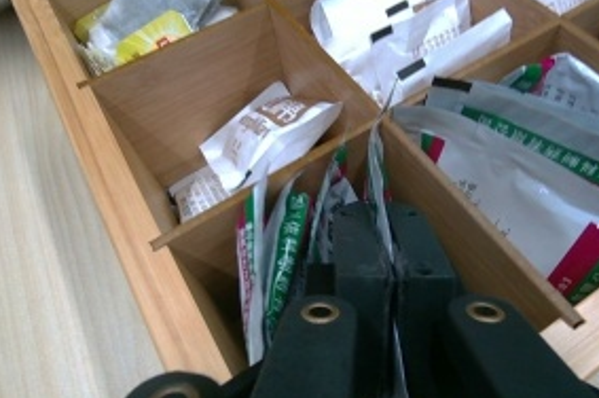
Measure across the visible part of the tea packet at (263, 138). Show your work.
Actual span ≈ 4.2 cm
Edges: (219, 176), (310, 100)
Span in the image = √((310 − 219)² + (176 − 100)²) = 119 px
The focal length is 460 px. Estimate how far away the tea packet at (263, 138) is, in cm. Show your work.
Depth = focal length × actual span / span in the image = 460 × 4.2 / 119 = 16.2 cm
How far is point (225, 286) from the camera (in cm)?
14.3
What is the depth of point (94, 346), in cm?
18.0
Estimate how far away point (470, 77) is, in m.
0.139
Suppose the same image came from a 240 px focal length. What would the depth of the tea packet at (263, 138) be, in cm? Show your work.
Depth = focal length × actual span / span in the image = 240 × 4.2 / 119 = 8.5 cm
